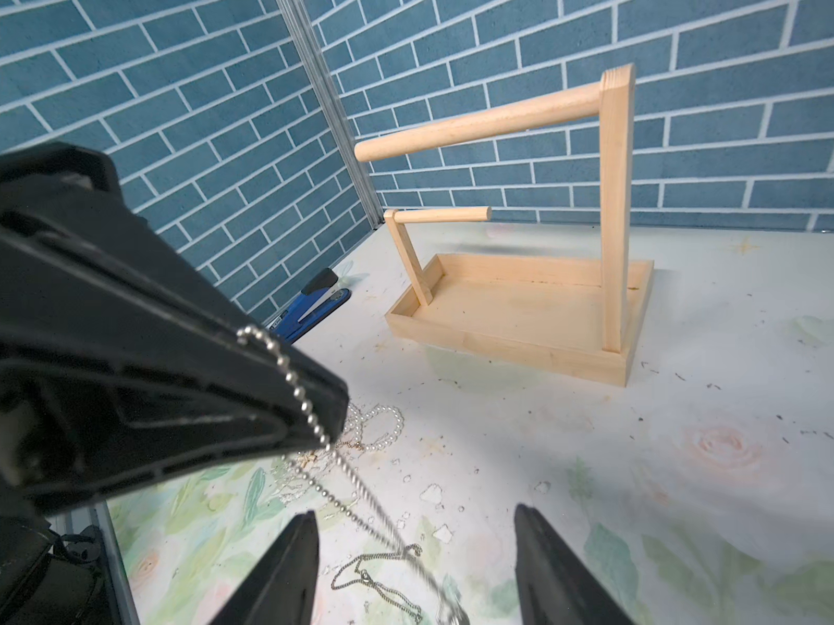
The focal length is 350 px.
Q1. In the direction the gripper is pointing, how far off is the jewelry display stand @ (524, 320)?
A1. Approximately 351 mm.

Q2. what sideways move puts the gripper in line with the jewelry display stand @ (524, 320)?
A2. 151 mm to the right.

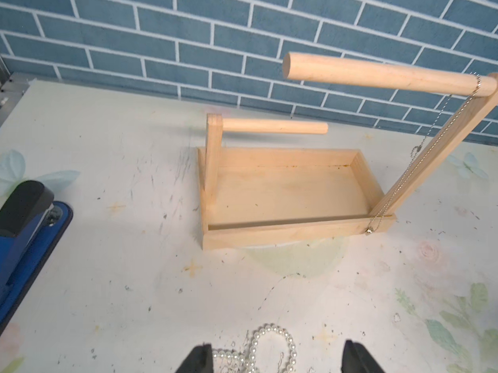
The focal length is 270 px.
Q3. In the direction the gripper is pointing, how far off is the blue stapler @ (8, 255)?
A3. Approximately 149 mm.

Q4. what sideways move puts the gripper in line with the blue stapler @ (8, 255)?
A4. 266 mm to the left.

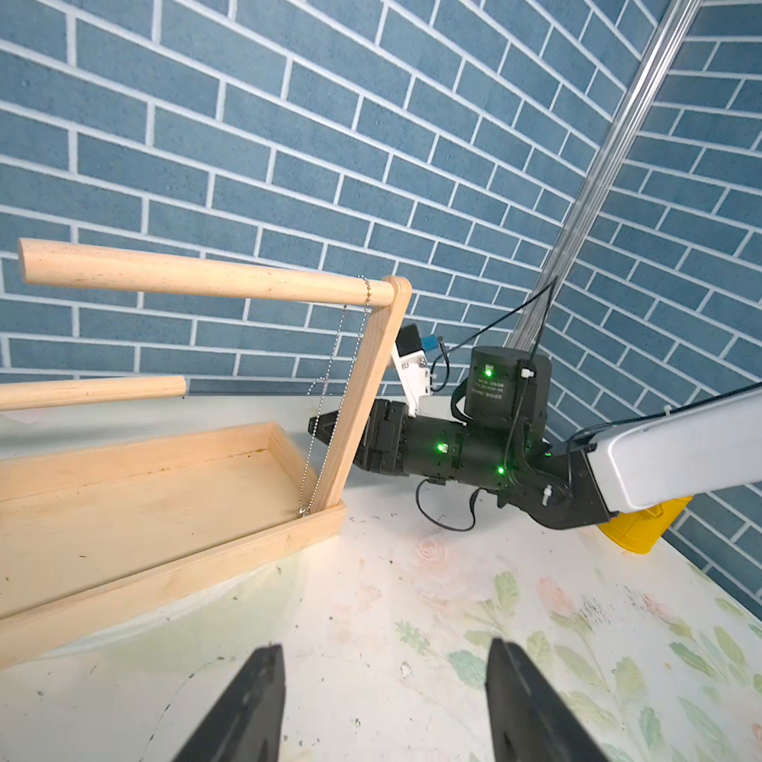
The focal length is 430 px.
Q5. In the direction the gripper is pointing, how far off is the pale wooden jewelry display stand @ (119, 515)?
A5. Approximately 232 mm.

Q6. what sideways move puts the gripper in line with the pale wooden jewelry display stand @ (119, 515)?
A6. 231 mm to the left.

